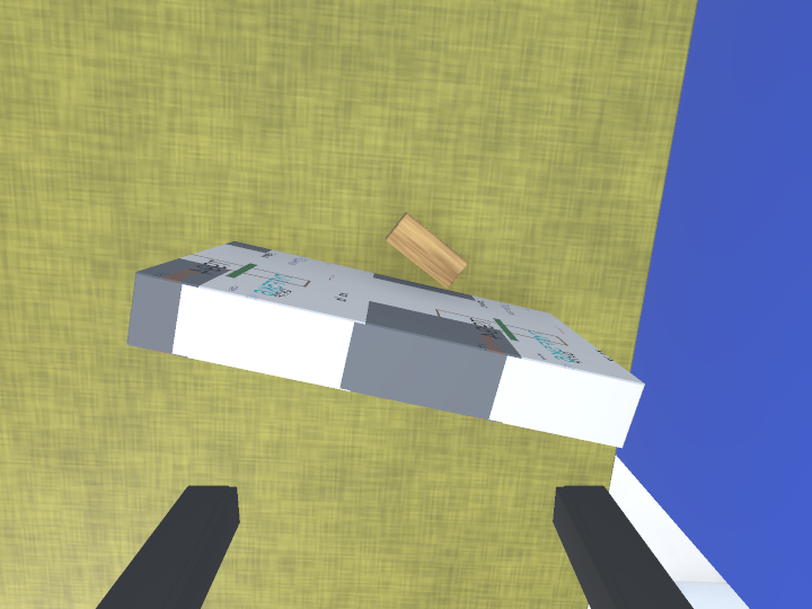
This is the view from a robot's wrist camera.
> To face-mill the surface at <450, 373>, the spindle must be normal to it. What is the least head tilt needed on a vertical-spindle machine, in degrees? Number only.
0
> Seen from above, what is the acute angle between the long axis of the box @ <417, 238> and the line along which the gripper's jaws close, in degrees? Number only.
38
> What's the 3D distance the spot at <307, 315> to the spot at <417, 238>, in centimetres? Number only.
14.8
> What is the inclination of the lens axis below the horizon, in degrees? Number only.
77
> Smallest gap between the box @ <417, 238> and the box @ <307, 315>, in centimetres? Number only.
0.4
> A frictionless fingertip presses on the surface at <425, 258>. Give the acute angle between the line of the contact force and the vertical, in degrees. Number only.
0
